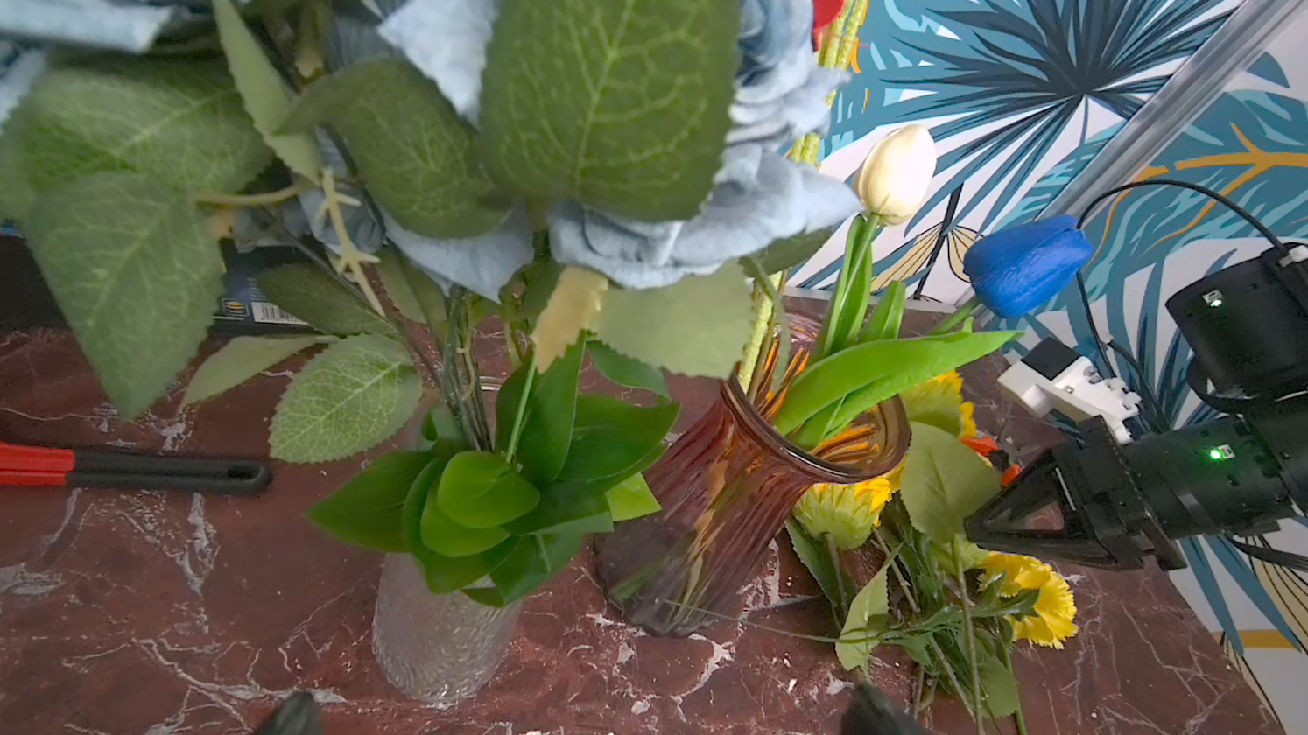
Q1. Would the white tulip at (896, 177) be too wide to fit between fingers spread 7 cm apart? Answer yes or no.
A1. No

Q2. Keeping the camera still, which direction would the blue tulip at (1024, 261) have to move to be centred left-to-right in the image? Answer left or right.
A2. left

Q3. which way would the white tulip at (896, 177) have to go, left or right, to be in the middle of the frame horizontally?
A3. left

